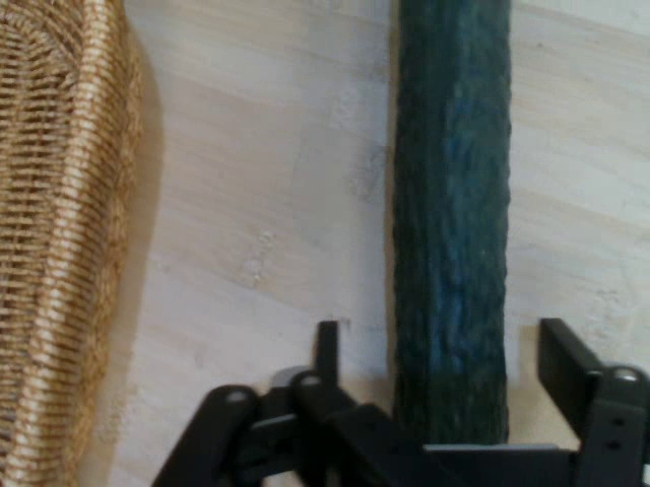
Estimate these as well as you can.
In camera coordinates, the surface at x=297, y=215 has a depth of 23.5cm.
The range from the camera to the surface at x=607, y=90 is 22.6cm.
Along the camera's viewing axis, the surface at x=244, y=256 is 23.4cm out.
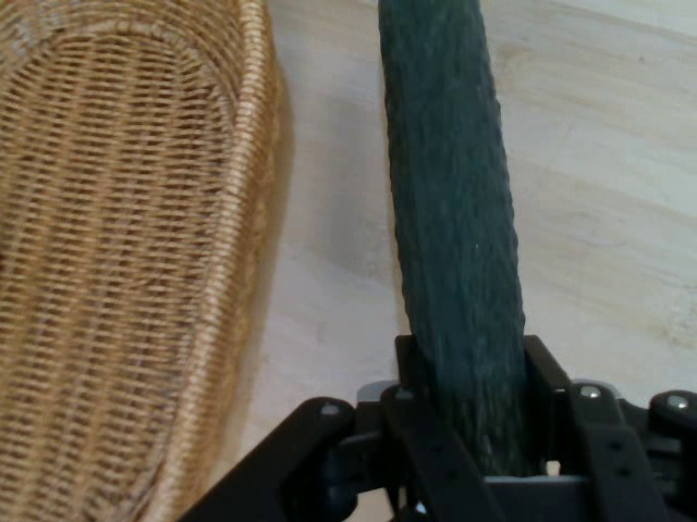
In camera coordinates, the surface at x=387, y=181 has a depth of 29.3cm.
The range from the camera to the bamboo cutting board near x=609, y=164 is 26.6cm.
Along the camera's viewing axis, the oval wicker basket near x=120, y=262 is 31.7cm out.
